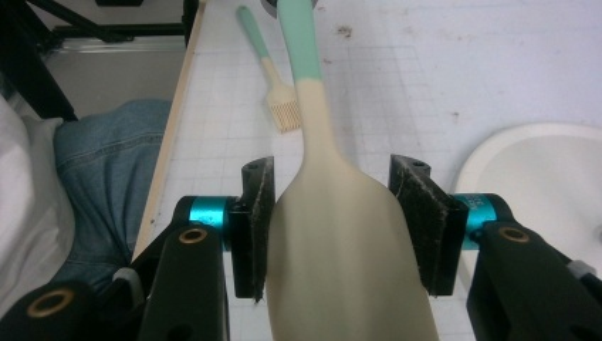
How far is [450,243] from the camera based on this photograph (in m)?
0.074

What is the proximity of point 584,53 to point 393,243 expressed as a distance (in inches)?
15.40

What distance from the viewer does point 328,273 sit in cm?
7.3

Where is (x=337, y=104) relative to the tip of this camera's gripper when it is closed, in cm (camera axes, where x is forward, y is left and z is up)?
(18.0, -2.5, 6.8)

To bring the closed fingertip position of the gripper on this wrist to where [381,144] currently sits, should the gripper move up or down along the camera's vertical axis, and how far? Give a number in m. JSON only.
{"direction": "up", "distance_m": 0.029}

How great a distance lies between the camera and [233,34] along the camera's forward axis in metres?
0.353

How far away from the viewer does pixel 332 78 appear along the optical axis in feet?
1.021

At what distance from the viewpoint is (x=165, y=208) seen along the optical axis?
24.1cm

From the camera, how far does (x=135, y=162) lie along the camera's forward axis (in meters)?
0.358

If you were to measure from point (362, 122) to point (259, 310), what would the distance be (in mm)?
177

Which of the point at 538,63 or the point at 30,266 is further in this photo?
the point at 538,63

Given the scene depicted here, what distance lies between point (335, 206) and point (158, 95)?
4.135ft

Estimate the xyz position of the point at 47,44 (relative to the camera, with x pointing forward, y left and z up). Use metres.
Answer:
(1.316, 1.089, 0.537)

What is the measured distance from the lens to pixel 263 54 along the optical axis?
1.074ft

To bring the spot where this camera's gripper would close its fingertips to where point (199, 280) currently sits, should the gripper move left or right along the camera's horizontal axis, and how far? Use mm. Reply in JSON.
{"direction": "left", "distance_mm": 27}

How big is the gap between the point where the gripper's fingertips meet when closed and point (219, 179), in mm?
159

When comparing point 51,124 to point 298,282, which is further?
point 51,124

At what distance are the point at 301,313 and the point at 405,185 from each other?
0.157 feet

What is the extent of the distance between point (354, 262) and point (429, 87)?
274 millimetres

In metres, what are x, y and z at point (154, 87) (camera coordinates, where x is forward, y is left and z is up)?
(1.202, 0.575, 0.322)

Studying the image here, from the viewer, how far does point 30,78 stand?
0.454 m

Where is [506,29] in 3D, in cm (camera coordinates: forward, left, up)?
(34.6, -23.2, 15.9)

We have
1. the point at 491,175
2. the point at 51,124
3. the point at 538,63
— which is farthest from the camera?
the point at 51,124

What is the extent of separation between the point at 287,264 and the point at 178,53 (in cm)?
143.5

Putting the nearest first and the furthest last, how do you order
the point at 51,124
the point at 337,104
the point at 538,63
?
the point at 337,104, the point at 538,63, the point at 51,124

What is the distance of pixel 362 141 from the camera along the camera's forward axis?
26.9cm

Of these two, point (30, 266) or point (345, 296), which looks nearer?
point (345, 296)
